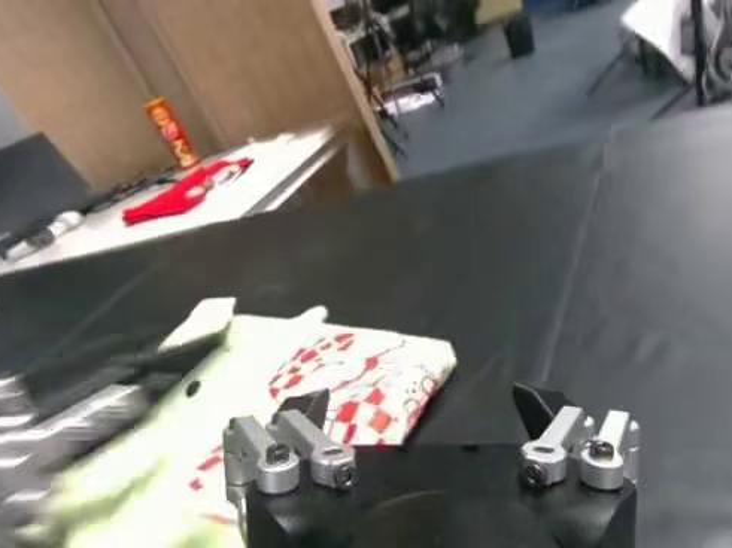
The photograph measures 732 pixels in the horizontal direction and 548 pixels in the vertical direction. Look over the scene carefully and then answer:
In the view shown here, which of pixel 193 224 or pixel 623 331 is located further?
pixel 193 224

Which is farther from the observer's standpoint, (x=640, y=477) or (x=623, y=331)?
(x=623, y=331)

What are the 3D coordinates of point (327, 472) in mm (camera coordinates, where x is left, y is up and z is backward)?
(11, -60, -147)

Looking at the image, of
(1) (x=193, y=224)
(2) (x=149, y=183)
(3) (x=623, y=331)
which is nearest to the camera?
(3) (x=623, y=331)

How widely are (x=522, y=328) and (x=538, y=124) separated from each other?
319.6cm

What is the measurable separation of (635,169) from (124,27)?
75.01 inches

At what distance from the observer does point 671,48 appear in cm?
255.9

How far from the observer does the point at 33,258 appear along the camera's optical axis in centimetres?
123.6

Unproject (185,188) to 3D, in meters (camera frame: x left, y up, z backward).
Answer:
(0.395, 0.188, -1.113)

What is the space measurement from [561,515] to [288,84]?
5.111 ft

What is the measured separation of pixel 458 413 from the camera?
0.287 meters

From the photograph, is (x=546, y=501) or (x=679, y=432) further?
(x=679, y=432)

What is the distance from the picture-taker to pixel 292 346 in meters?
0.389

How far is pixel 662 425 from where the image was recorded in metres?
0.223

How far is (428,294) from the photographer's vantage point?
0.410m

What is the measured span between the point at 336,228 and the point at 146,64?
1.619m

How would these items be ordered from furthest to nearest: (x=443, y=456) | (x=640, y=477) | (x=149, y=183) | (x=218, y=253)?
(x=149, y=183) → (x=218, y=253) → (x=640, y=477) → (x=443, y=456)

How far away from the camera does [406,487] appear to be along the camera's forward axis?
0.145 meters

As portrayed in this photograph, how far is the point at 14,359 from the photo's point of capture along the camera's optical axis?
676 millimetres

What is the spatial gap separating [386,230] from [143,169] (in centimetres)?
170.5

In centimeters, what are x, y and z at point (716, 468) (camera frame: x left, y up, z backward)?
(-15.0, -8.3, -19.6)

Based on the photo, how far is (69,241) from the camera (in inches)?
48.85
